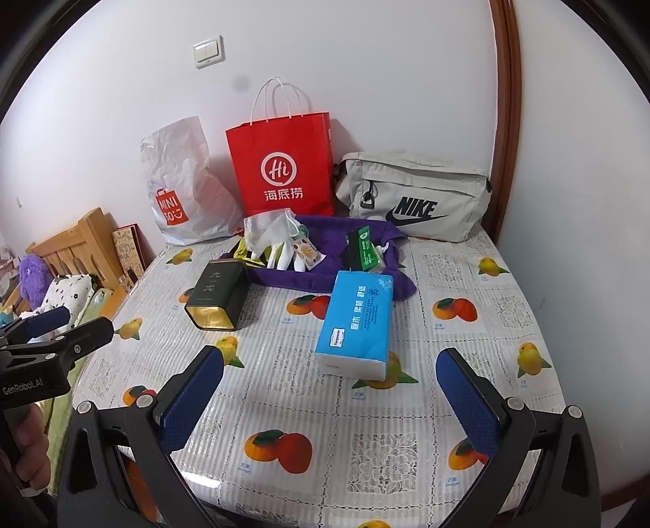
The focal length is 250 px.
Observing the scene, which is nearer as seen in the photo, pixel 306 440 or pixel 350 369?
pixel 306 440

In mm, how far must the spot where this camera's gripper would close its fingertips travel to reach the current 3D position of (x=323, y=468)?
206

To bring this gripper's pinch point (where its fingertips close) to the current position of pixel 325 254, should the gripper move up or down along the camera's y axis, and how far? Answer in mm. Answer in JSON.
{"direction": "up", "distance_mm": 83}

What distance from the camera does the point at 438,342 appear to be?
13.58 inches

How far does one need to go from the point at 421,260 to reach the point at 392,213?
12.2 centimetres

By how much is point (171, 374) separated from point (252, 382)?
0.478ft

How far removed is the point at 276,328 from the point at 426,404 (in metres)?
0.25

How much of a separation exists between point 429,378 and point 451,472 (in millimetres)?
137

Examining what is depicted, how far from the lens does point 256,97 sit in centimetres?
51.2

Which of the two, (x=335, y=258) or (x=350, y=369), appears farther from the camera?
(x=335, y=258)

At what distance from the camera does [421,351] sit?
0.34m

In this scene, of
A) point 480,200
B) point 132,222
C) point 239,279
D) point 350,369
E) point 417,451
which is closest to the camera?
point 417,451

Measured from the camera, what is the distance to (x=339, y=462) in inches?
9.01

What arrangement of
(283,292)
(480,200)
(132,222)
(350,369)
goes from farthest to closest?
(132,222) → (480,200) → (283,292) → (350,369)

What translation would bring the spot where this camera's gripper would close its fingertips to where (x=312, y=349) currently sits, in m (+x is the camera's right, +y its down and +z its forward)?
(-0.028, 0.072, 0.229)

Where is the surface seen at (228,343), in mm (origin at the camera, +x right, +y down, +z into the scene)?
(-164, 109, 370)

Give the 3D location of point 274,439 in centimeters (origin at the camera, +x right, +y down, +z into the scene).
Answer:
(-6.8, 19.9, 25.4)

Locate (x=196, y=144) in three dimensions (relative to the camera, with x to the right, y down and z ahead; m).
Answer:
(-0.304, -0.298, 0.451)

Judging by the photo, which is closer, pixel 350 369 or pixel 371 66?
pixel 350 369

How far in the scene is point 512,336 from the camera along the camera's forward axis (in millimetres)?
330

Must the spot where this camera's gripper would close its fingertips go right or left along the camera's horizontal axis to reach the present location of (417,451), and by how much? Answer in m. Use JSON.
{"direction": "right", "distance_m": 0.101}

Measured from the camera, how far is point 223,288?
1.238 feet

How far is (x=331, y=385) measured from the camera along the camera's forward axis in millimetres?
310

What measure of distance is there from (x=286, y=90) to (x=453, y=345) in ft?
2.21

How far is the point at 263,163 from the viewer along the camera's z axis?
0.53 meters

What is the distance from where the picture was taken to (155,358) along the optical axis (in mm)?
343

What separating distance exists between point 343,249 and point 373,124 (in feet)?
1.15
